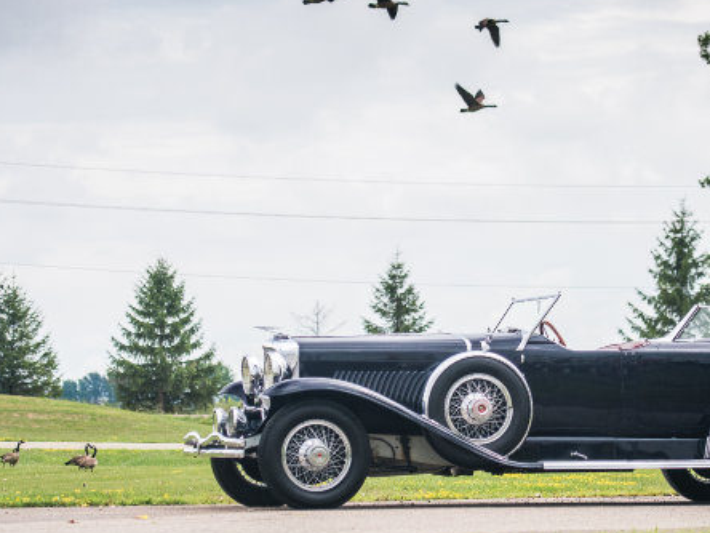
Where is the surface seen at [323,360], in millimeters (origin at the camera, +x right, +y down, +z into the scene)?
(-282, 850, 11812)

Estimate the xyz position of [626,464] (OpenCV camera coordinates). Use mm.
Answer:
(2486, 1820, 12141)

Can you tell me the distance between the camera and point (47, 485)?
1842 centimetres

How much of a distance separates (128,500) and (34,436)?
30.1 m

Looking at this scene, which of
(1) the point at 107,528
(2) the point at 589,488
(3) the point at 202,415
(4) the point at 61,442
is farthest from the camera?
(3) the point at 202,415

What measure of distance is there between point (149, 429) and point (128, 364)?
2378 cm

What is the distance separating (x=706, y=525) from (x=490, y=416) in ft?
7.58

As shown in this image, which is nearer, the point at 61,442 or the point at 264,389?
the point at 264,389

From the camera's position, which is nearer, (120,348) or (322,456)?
(322,456)

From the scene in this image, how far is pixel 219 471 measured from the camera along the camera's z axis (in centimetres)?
1229

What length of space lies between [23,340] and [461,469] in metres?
65.0

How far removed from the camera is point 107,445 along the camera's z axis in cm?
3510

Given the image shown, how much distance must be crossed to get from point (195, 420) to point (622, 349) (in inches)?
1569

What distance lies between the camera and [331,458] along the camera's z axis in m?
11.3

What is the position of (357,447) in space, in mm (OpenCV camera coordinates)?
(20, 1553, 11282)

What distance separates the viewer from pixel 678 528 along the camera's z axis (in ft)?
32.2

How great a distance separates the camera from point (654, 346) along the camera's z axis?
12.8 m

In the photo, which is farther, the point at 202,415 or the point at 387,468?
the point at 202,415

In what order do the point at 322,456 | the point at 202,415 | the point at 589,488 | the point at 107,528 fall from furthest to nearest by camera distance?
1. the point at 202,415
2. the point at 589,488
3. the point at 322,456
4. the point at 107,528

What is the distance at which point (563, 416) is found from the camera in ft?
40.2

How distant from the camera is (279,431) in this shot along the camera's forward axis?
11095 mm

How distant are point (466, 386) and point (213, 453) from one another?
2329mm

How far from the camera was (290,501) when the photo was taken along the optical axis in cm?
1114
